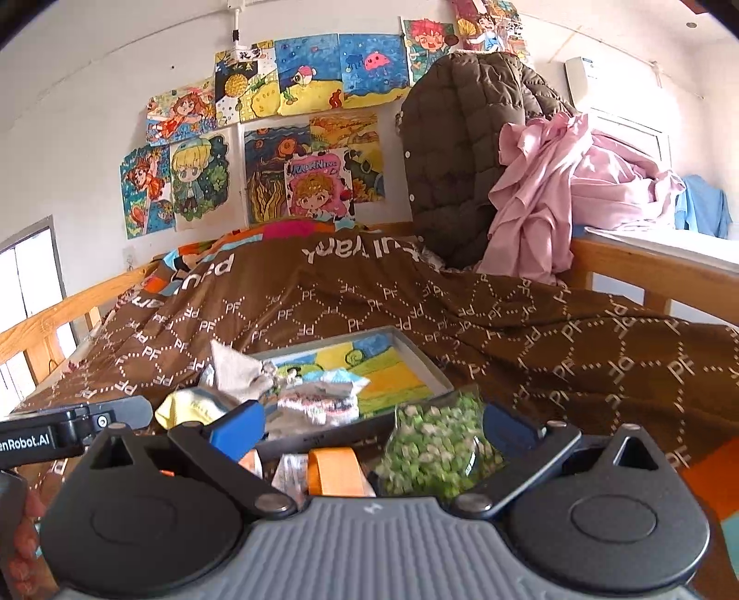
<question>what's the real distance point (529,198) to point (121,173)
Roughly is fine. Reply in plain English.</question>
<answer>In the real scene, point (529,198) and point (121,173) are separated by 149 cm, point to point.</answer>
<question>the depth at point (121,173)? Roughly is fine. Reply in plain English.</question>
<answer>Along the camera's viewing axis, point (121,173) is 105 cm out.</answer>
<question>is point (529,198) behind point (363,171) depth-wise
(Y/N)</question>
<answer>N</answer>
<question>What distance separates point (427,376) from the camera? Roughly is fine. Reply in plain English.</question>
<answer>From where the picture was taken, point (427,376) is about 49 cm away.</answer>
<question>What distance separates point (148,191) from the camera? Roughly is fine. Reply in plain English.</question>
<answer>The scene depth at point (148,191) is 110 cm.</answer>
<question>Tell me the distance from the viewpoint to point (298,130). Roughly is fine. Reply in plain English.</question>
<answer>The scene depth at point (298,130) is 113 cm.</answer>
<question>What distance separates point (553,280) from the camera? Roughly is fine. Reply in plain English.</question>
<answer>Along the camera's viewing axis, point (553,280) is 55 cm out.</answer>
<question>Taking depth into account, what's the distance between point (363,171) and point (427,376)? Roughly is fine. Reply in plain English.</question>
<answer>The 3D distance between point (363,171) and point (427,376) comes to 98 cm.</answer>
